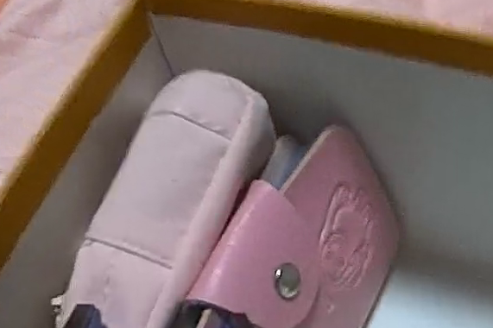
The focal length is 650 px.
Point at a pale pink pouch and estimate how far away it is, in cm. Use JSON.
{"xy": [173, 196], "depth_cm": 16.7}
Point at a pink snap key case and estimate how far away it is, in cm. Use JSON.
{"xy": [304, 256], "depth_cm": 17.6}
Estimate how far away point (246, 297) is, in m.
0.162
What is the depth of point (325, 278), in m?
0.183
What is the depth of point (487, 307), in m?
0.205
